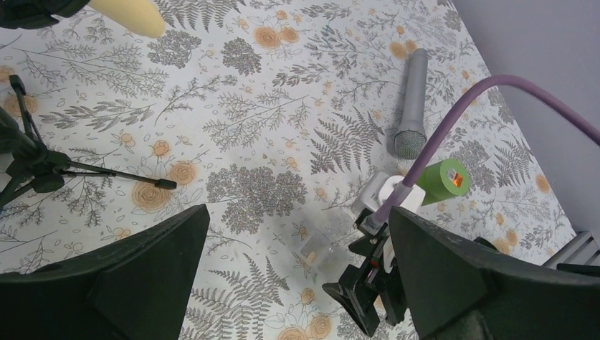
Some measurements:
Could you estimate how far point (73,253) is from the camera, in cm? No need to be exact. Approx. 30cm.
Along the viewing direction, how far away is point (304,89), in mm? Approx. 475mm.
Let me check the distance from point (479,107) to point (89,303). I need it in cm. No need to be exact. Approx. 72cm.
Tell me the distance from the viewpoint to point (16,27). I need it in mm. Approx. 151mm.
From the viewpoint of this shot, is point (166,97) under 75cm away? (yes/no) Yes.
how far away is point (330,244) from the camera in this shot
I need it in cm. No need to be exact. Approx. 41cm.
